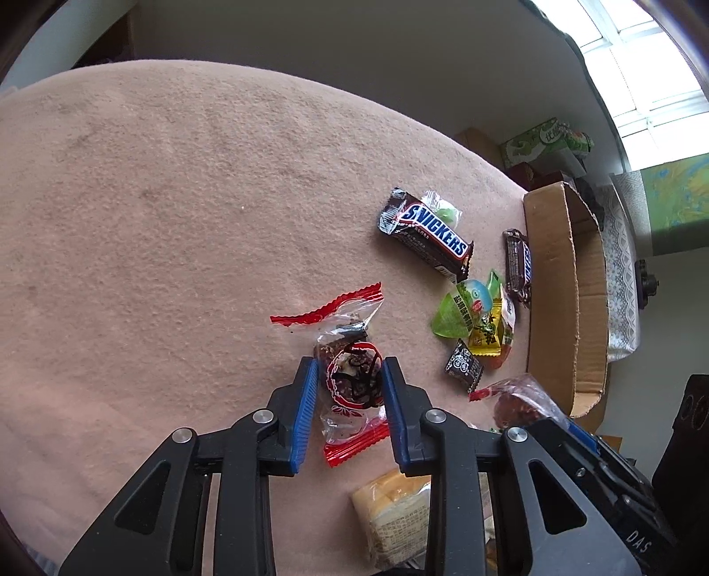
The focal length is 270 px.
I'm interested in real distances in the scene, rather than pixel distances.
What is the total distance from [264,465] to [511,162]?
0.945 meters

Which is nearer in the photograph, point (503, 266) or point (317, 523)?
point (317, 523)

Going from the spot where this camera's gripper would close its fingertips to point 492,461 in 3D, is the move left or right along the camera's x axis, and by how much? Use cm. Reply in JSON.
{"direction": "right", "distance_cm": 4.3}

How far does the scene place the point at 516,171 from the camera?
64.8 centimetres

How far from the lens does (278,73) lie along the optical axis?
152 mm

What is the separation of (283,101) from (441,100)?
25.74 inches

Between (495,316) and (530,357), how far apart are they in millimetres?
101

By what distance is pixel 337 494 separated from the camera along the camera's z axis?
0.144 m

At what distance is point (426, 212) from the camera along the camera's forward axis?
170 millimetres

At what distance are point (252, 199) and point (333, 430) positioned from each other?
0.430 feet

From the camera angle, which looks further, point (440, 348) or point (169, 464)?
point (440, 348)

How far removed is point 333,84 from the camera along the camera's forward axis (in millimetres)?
553

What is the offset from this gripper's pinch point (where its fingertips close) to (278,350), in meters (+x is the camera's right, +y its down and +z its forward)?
(-0.038, -0.005, 0.010)

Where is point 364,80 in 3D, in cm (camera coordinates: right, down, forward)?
(3.9, -54.3, 53.7)

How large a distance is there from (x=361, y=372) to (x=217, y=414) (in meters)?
0.081

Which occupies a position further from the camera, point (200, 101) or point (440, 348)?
point (440, 348)

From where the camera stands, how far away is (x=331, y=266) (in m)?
0.158

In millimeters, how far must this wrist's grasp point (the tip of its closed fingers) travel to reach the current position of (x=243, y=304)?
62

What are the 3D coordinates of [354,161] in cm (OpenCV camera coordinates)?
(0.4, -9.1, 17.1)

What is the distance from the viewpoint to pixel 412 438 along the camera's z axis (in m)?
0.073

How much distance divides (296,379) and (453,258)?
0.132 meters

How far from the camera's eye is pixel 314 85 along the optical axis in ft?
0.534

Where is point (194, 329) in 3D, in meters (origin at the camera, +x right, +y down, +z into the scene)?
(-0.079, 0.018, 0.123)

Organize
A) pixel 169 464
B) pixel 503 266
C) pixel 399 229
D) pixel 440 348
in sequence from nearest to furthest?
1. pixel 169 464
2. pixel 399 229
3. pixel 440 348
4. pixel 503 266

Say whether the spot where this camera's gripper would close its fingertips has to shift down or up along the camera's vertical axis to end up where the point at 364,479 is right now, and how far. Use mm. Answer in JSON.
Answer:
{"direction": "down", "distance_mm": 90}

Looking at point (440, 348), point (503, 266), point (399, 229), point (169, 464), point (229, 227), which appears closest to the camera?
point (169, 464)

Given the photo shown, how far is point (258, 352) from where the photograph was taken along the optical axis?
0.136m
